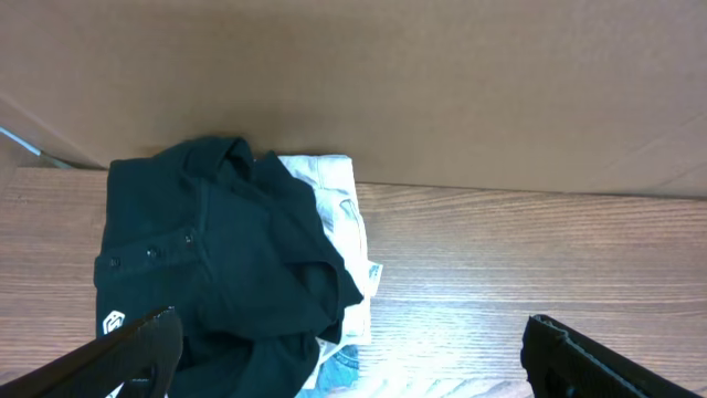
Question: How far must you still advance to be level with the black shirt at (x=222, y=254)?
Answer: 18.2 cm

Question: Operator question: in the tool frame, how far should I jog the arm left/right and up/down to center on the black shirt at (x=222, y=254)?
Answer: left: 11.2 cm / down: 10.4 cm

